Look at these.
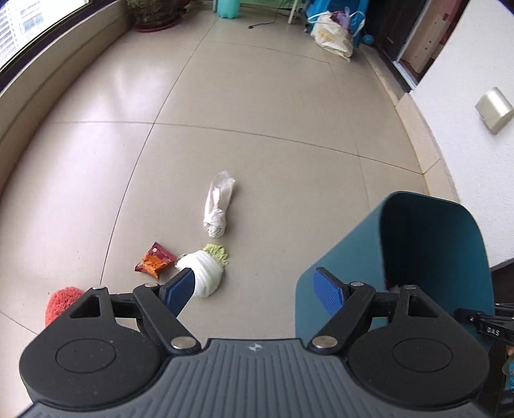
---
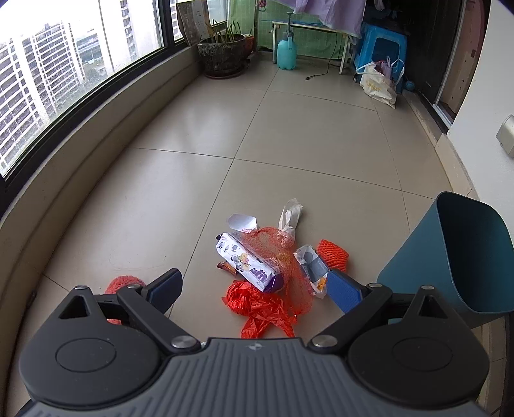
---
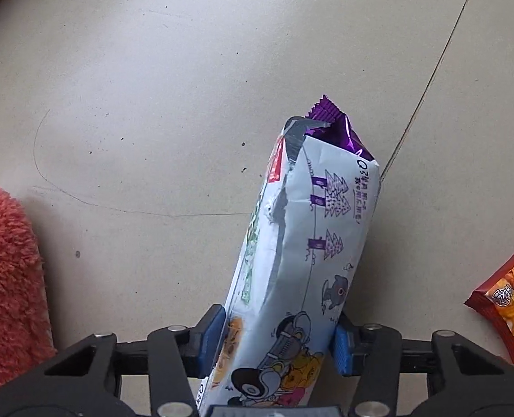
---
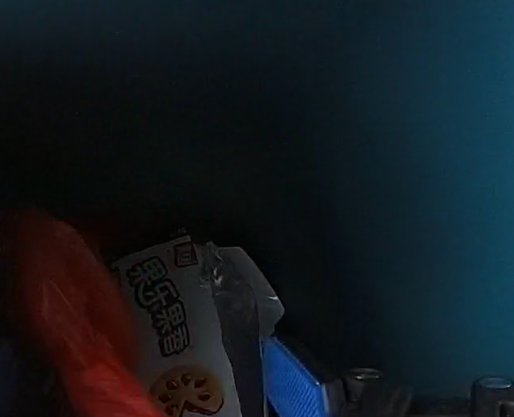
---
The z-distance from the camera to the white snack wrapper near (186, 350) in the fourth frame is 28.5 cm.
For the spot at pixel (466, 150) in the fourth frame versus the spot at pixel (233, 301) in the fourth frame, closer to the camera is the spot at pixel (466, 150) in the fourth frame.
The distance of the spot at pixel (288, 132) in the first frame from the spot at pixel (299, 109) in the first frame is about 12.6 cm.
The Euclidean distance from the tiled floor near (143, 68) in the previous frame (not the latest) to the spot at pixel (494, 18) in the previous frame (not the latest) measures 24.8 cm.
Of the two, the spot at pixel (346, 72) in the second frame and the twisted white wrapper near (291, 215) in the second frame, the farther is the spot at pixel (346, 72) in the second frame.
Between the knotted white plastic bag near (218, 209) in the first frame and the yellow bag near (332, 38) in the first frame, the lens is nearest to the knotted white plastic bag.
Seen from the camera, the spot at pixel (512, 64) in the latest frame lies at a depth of 16.7 cm.
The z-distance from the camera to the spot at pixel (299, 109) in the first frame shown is 70.6 cm.
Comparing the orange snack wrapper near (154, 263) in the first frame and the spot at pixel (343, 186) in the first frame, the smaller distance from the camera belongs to the orange snack wrapper near (154, 263) in the first frame.
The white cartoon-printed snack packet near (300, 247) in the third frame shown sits 10.5 cm from the camera.
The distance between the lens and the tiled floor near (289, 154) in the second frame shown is 82.0 cm.
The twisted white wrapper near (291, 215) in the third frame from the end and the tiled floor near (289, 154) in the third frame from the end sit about 29.1 cm from each other.
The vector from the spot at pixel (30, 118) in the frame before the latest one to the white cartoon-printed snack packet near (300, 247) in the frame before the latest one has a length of 20.7 cm.
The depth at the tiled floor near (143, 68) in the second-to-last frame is 18.7 cm.
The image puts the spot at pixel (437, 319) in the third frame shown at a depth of 15.1 cm.
